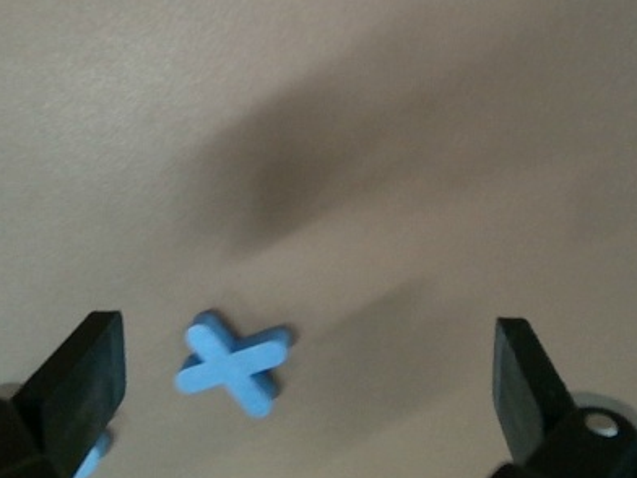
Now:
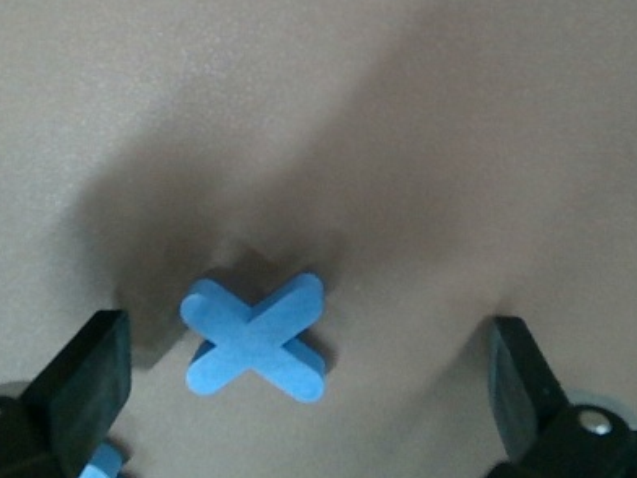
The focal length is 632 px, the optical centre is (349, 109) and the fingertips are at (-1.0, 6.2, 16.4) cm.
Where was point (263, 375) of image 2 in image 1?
[231, 391]
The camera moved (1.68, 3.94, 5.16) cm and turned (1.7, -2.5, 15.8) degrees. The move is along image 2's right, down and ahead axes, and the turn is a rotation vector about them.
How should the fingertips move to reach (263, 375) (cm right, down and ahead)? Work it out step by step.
Same point in image 1: (231, 391)
Lens distortion: small
Without the rotation = (231, 391) rotated by (-1.7, 2.5, -15.8) degrees = (342, 430)
Disparity in x = 342 − 263 = 79 px
Pixels from centre = 342 − 349 = -7 px
Depth = (focal length × move right − pixels from centre × move ahead) / disparity = (632 × 1.68 − (-7) × 5.16) / 79 = (1061.76 − (-36.12)) / 79 = 1097.88 / 79 = 13.9 cm
Right of the camera = (x − centre x) × depth / focal length = (263 − 349) × 13.9 / 632 = -1.9 cm
Down from the camera = (y − centre y) × depth / focal length = (375 − 109) × 13.9 / 632 = 5.9 cm
Offset = (right, down, depth) − fingertips = (-1.9, 5.9, 13.9) − (-1.0, 6.2, 16.4) = (-0.9, -0.3, -2.5) cm
Would closing now pinch that exact spot? yes
